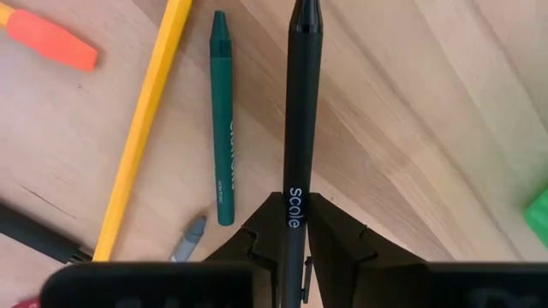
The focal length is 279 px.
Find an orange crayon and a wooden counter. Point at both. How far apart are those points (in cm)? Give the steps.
Orange crayon: at (51, 38), depth: about 9.4 cm
Wooden counter: at (411, 128), depth: about 11.7 cm
Gap across the image: about 13.8 cm
Depth gap = 11.7 - 9.4 = 2.3 cm
Total distance = sqrt(gap across the image^2 + depth gap^2) = sqrt(13.8^2 + 2.3^2) = 14.0 cm
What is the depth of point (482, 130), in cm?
11.8
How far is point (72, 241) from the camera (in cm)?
13.7
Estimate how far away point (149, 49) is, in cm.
10.3
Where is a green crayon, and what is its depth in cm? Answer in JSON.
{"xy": [224, 120], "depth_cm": 10.8}
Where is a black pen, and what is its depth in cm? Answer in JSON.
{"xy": [301, 111], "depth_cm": 8.6}
